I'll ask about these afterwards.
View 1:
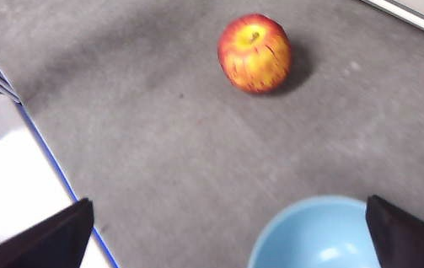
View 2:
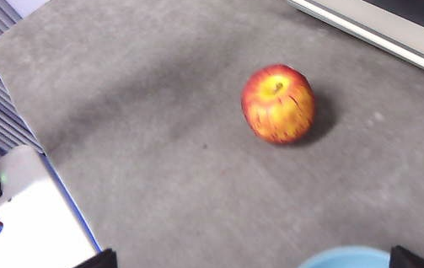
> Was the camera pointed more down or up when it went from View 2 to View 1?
down
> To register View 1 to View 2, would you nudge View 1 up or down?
down
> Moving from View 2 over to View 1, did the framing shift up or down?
down
